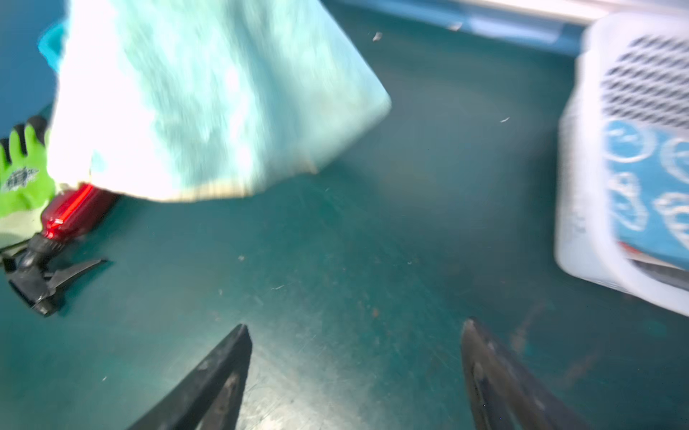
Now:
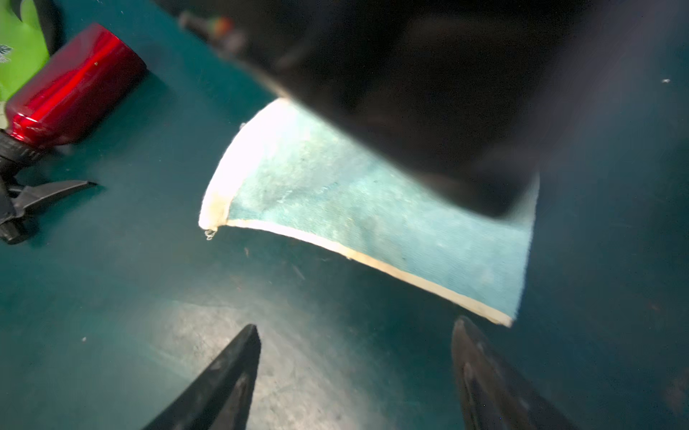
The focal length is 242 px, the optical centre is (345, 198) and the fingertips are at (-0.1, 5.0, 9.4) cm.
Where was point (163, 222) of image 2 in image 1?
[159, 281]
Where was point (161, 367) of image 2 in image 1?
[162, 389]
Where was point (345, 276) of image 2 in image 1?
[292, 297]
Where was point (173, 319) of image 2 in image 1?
[172, 352]
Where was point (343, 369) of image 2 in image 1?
[293, 365]
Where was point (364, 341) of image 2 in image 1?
[307, 342]
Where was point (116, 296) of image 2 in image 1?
[127, 343]
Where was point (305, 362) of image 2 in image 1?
[266, 365]
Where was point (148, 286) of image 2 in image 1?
[151, 331]
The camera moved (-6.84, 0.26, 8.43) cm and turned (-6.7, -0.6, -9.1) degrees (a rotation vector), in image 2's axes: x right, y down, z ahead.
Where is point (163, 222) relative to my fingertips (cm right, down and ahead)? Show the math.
In image 1: (159, 281)
Lens distortion: small
Without the rotation = (159, 281) rotated by (6.7, 0.6, 9.1) degrees = (159, 221)
Parallax in x = 159 − 163 = -4 px, too small to triangulate
Depth by eye ≈ 21.1 cm
Right of the camera ≈ -16.0 cm
Down from the camera ≈ 1.9 cm
From the fingertips = (right, down, depth) − fingertips = (-16.0, 1.9, 21.1) − (-0.1, 5.0, 9.4) = (-15.9, -3.1, 11.7) cm
Would closing now pinch that exact spot? no
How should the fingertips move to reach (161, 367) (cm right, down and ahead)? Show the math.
In image 1: (162, 389)
Lens distortion: small, but non-square pixels can throw off triangulation
Depth by eye ≈ 17.8 cm
Right of the camera ≈ -13.6 cm
Down from the camera ≈ 11.7 cm
From the fingertips = (right, down, depth) − fingertips = (-13.6, 11.7, 17.8) − (-0.1, 5.0, 9.4) = (-13.5, 6.7, 8.4) cm
Would closing now pinch that exact spot? no
